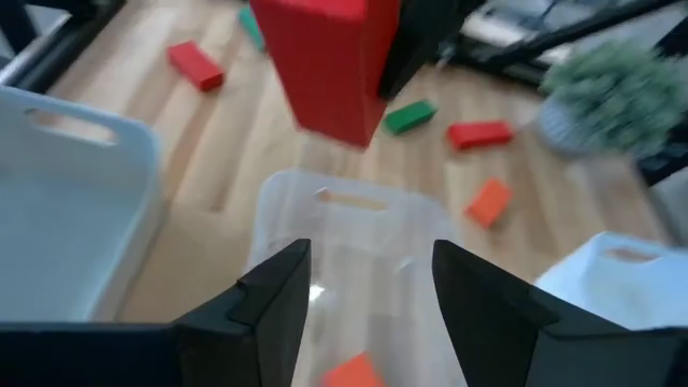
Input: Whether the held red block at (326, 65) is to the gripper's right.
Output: No
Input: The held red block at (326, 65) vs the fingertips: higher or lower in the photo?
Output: Higher
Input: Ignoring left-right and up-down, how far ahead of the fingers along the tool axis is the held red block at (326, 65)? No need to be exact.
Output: Approx. 1in
